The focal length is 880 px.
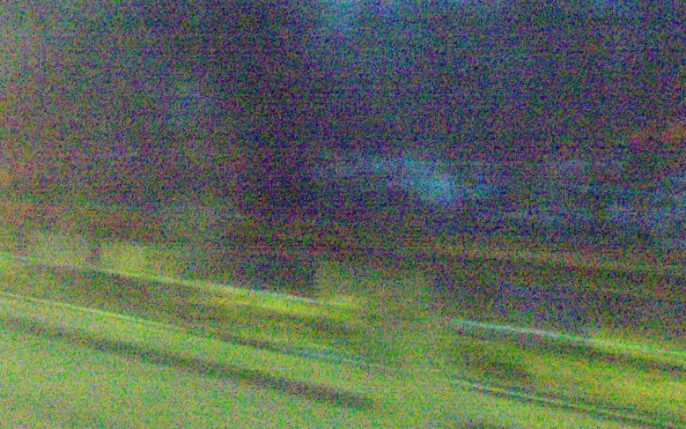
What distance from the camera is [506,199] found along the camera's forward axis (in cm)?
3783

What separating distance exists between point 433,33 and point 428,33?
282 mm

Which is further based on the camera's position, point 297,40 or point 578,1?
point 297,40

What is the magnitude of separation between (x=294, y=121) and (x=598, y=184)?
35.5m

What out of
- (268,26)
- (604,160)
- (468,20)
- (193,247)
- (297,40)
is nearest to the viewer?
(193,247)

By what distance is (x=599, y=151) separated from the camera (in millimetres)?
35096

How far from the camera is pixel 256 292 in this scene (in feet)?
138

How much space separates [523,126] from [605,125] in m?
3.54

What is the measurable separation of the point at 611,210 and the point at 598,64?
18.1 ft

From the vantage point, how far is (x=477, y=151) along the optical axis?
3443 cm

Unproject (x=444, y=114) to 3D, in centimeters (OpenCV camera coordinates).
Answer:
(364, -354, 3223)

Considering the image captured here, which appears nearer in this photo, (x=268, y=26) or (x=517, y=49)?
(x=517, y=49)

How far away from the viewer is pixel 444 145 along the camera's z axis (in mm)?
34263

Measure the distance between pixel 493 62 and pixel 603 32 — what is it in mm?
4483

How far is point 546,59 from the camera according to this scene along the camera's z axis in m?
30.7

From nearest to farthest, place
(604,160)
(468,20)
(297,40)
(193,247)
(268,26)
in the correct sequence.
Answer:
1. (193,247)
2. (468,20)
3. (604,160)
4. (268,26)
5. (297,40)

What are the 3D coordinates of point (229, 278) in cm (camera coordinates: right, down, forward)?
(-538, 292, 4137)

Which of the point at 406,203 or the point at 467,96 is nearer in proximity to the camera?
the point at 467,96

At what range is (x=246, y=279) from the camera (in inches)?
1678

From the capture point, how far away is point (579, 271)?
579cm

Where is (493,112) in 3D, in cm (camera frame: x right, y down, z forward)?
(612, -411, 3659)

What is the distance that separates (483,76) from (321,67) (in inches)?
1493

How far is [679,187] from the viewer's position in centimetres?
2587
